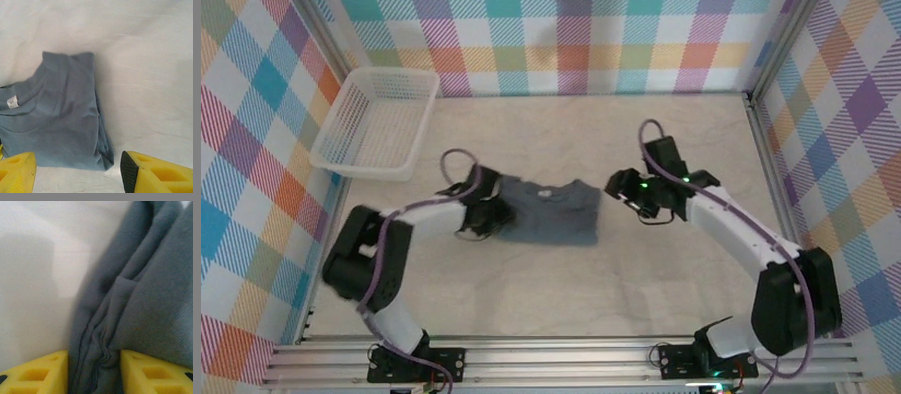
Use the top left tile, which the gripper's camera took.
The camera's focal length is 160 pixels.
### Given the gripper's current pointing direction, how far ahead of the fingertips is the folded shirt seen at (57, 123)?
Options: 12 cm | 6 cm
12 cm

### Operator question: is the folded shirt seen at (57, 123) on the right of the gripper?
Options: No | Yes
No

